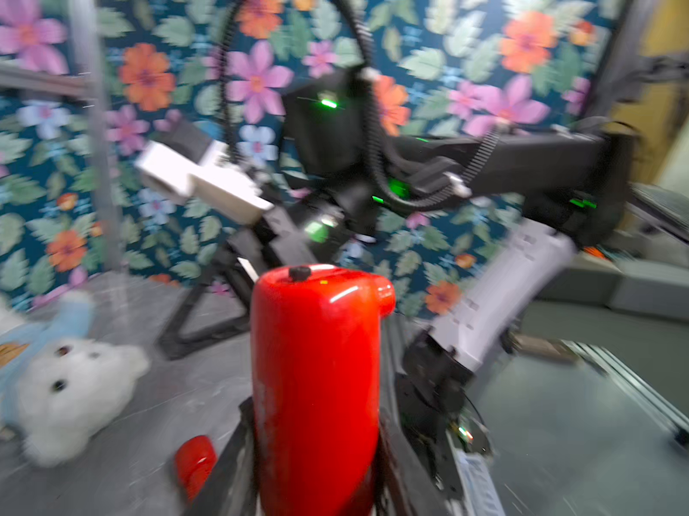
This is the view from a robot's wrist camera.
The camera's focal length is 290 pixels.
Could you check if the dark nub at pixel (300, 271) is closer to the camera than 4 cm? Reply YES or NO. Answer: NO
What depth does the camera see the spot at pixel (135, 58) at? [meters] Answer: around 0.594 m
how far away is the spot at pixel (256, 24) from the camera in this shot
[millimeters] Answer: around 572 mm
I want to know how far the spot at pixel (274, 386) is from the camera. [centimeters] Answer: around 6.7 cm
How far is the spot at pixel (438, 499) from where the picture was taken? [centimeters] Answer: around 6.2 cm
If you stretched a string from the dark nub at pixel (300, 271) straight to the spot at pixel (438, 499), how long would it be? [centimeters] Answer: around 5.5 cm
